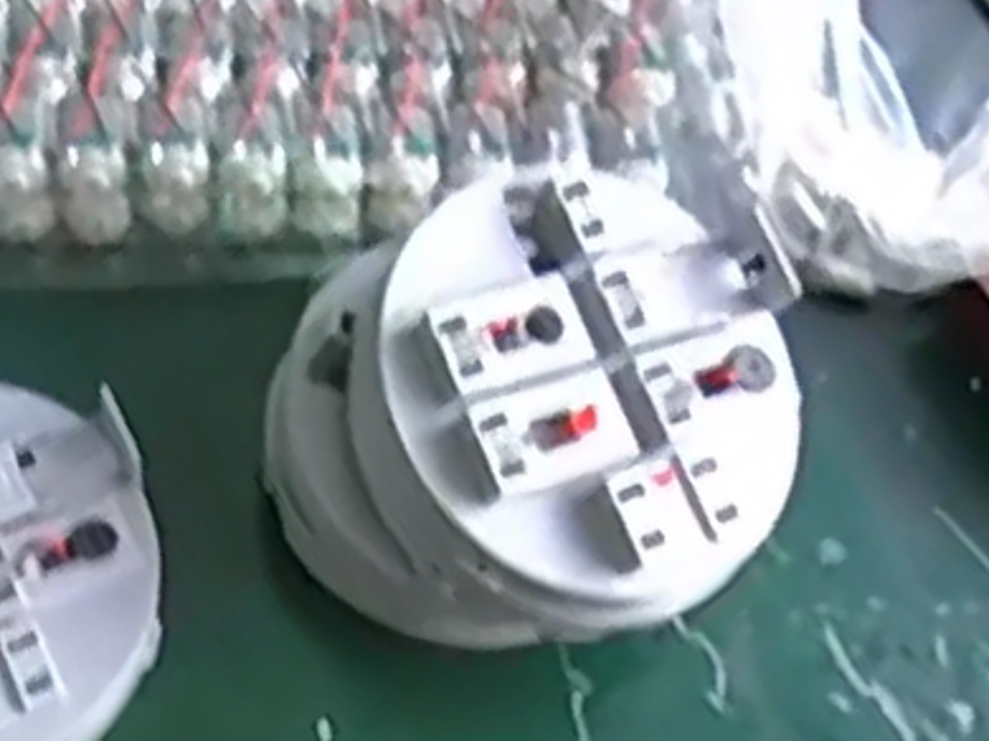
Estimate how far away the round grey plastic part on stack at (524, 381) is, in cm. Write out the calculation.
Endpoints: (584, 168), (584, 622)
Real span ≈ 10.6 cm
Apparent span = 622 − 168 = 454 px
Focal length ≈ 1620 px
Depth = focal length × real span / apparent span = 1620 × 10.6 / 454 = 37.8 cm
